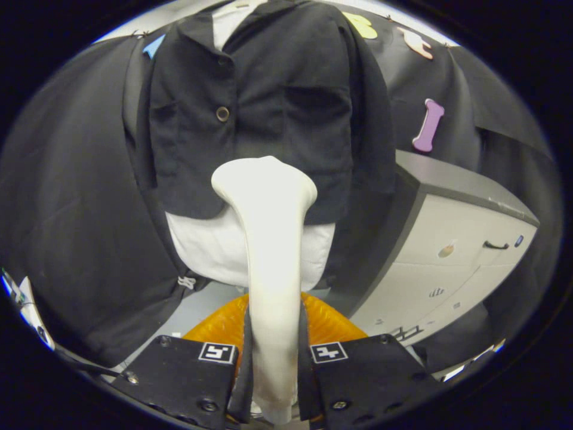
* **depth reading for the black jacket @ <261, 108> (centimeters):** 23.8
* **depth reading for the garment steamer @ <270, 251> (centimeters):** 12.6
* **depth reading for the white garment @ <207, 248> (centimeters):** 34.2
